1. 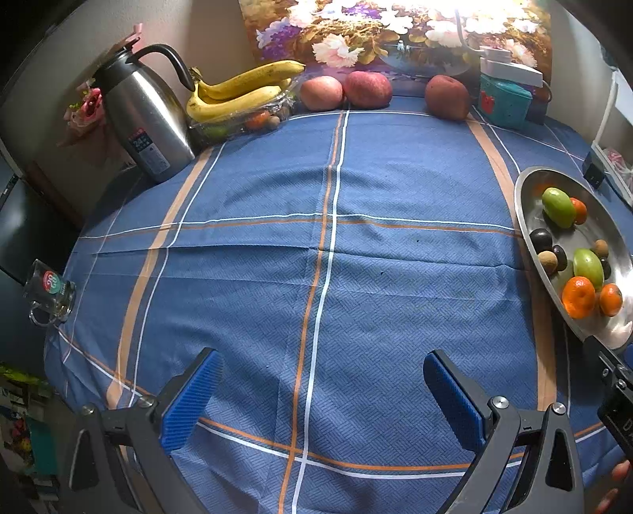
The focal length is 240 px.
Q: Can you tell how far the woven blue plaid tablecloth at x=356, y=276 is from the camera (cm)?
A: It's roughly 19.6 centimeters from the lens.
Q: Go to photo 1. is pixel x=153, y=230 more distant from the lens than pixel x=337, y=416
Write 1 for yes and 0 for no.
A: 1
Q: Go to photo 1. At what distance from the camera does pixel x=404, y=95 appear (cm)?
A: Roughly 32.7 centimeters.
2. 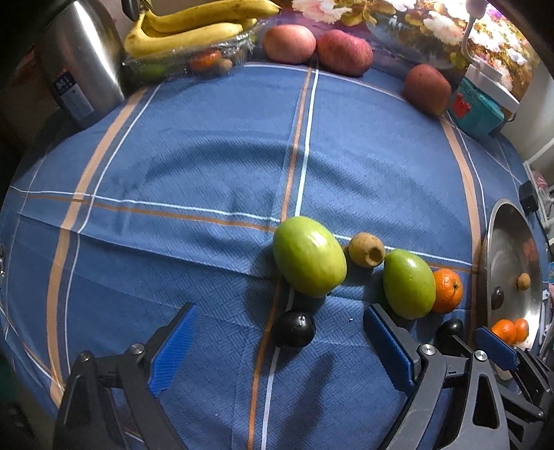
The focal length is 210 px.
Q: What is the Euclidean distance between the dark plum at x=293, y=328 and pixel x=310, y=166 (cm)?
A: Best guess: 12.0 centimeters.
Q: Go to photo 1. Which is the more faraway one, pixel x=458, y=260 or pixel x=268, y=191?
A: Pixel x=268, y=191 sits farther back.
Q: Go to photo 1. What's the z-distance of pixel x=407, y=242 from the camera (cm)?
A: I'd estimate 20.0 centimeters.
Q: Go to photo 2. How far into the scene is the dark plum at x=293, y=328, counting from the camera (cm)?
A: Depth: 11.0 centimeters.
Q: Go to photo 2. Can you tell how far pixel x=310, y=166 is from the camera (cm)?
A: It's roughly 16.1 centimeters from the lens.
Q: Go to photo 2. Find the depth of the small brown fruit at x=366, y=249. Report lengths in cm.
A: Roughly 12.7 centimeters from the viewpoint.
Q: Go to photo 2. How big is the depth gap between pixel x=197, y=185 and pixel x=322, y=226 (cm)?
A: Around 3.2 centimeters deeper.
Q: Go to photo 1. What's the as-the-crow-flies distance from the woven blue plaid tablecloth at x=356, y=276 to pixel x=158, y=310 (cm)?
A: Around 20.9 centimeters, point to point.
